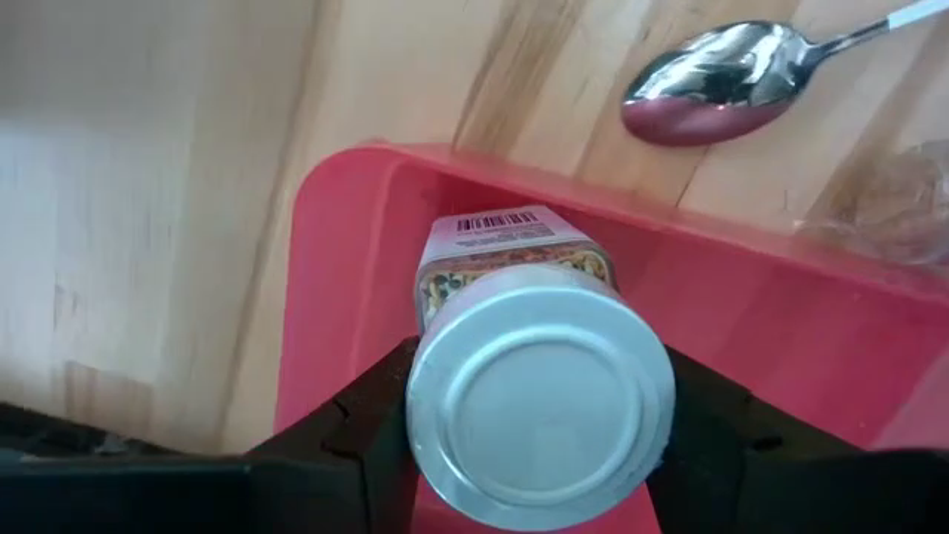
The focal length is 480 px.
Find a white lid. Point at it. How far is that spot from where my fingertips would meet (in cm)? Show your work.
Where the fingertips would meet: at (523, 355), depth ≈ 11.0 cm
White lid: at (541, 395), depth ≈ 7.4 cm
Ahead = object depth − fingertip depth = 7.4 − 11.0 = -3.6 cm
Right of the fingertips ≈ 0.0 cm
Down from the fingertips ≈ 0.0 cm
Distance = √(ahead² + right² + down²) = √((-3.6)² + 0.0² + 0.0²) = 3.6 cm
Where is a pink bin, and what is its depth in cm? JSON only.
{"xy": [819, 324], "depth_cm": 19.4}
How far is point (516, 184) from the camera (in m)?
0.169
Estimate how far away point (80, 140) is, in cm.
17.1
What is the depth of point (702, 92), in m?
0.151
